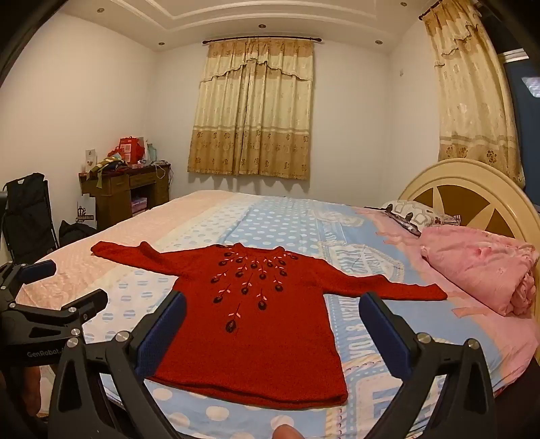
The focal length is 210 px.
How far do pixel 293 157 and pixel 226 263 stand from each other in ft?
6.17

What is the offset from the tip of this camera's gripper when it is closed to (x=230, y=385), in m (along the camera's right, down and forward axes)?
(-0.062, 0.180, 0.103)

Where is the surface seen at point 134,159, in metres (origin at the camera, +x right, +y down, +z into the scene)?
(-1.654, -0.868, 1.980)

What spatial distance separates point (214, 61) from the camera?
184.7cm

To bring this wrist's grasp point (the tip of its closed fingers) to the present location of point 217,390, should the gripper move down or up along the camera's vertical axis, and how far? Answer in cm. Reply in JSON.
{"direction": "down", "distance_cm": 18.7}

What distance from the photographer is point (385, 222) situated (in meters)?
1.16

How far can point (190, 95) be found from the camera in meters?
2.08

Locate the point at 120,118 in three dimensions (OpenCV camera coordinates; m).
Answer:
(-1.872, -1.412, 1.758)

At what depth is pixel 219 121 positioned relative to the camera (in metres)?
2.13

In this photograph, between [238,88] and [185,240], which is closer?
[185,240]

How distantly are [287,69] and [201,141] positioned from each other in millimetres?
1338

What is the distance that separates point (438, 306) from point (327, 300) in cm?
31.7

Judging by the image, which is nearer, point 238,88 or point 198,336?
point 198,336

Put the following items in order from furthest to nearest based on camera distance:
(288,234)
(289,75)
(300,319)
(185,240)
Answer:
1. (289,75)
2. (288,234)
3. (185,240)
4. (300,319)

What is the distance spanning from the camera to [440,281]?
1.724 ft

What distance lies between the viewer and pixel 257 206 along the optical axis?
1.17 metres

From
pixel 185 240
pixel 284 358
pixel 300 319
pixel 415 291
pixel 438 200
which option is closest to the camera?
pixel 284 358

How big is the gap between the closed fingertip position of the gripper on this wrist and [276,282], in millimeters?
385

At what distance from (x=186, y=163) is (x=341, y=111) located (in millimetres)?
1973

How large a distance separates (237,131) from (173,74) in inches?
55.29

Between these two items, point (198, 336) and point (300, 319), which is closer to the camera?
point (198, 336)

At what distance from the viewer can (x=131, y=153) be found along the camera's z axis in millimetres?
1905

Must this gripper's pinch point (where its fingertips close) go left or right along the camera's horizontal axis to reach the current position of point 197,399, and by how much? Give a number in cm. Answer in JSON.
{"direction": "left", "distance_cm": 10.6}

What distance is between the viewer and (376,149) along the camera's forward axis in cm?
202.5

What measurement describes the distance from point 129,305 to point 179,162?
2446 millimetres

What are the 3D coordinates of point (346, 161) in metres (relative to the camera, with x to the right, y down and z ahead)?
(0.823, -0.793, 2.138)

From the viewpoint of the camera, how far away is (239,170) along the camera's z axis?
7.460 feet
